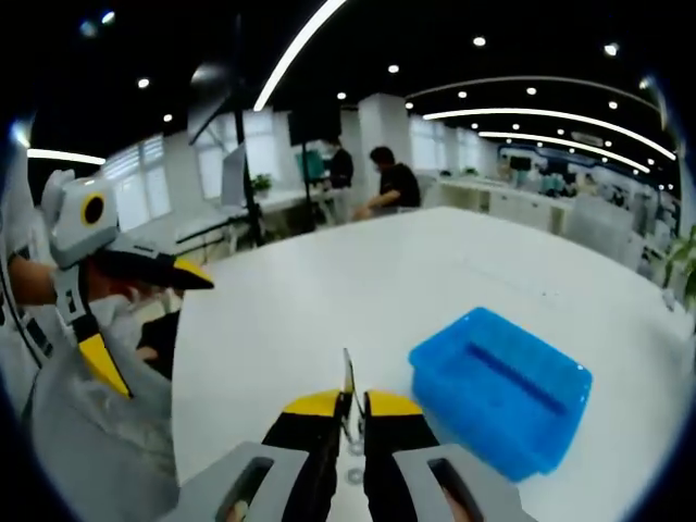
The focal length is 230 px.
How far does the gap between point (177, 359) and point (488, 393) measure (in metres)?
0.411

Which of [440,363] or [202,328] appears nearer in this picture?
[440,363]

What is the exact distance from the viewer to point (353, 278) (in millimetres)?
446

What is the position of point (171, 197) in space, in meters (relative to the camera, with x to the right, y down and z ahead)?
(-3.292, -1.441, 3.080)

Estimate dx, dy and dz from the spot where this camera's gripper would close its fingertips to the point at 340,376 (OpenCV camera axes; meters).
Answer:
(-0.015, 0.050, 0.113)

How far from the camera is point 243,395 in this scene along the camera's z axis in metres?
0.214

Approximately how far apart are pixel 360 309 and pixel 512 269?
1.185ft

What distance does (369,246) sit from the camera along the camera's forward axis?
1.998ft

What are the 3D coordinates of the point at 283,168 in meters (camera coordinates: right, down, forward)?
(-1.254, -1.995, 3.793)

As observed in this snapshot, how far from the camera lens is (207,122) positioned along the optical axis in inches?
22.77

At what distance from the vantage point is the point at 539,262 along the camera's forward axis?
0.442 meters

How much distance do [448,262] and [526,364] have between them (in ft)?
1.067

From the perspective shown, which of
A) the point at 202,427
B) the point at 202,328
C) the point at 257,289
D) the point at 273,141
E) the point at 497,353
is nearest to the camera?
the point at 202,427

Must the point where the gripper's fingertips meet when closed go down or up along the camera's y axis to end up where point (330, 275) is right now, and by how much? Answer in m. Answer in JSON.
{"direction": "up", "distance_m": 0.062}

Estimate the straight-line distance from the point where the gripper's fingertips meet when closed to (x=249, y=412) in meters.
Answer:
0.153

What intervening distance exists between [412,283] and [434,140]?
5345 millimetres

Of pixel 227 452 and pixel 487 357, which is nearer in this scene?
pixel 227 452

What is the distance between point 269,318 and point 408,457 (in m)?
0.336

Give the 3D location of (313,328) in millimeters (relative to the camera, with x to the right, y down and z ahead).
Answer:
(-53, 75, 319)

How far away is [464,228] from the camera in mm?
708

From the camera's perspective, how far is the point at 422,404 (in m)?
0.195

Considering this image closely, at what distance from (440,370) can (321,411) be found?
7.62 inches

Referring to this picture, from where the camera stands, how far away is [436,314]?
0.323m

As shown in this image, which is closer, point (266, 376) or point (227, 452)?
point (227, 452)

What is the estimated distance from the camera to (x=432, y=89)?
101.81 inches

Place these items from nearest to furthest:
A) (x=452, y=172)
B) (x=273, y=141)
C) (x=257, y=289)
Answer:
(x=257, y=289) < (x=273, y=141) < (x=452, y=172)

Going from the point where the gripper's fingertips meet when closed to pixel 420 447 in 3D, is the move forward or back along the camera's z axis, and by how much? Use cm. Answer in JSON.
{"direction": "back", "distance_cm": 7.2}
